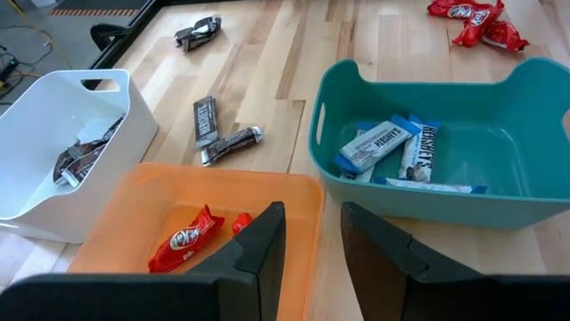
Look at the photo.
Q1. How far ahead of the fingertips, along the approach axis, is the orange tray located at 214,205?
(A) 1.623 m
(B) 0.338 m
(C) 0.741 m
(D) 0.155 m
A1. D

Q2. Looking at the image, how far left or right of the fingertips is the orange tray located at 214,205?
(A) 0.083 m to the right
(B) 0.083 m to the left
A2. B

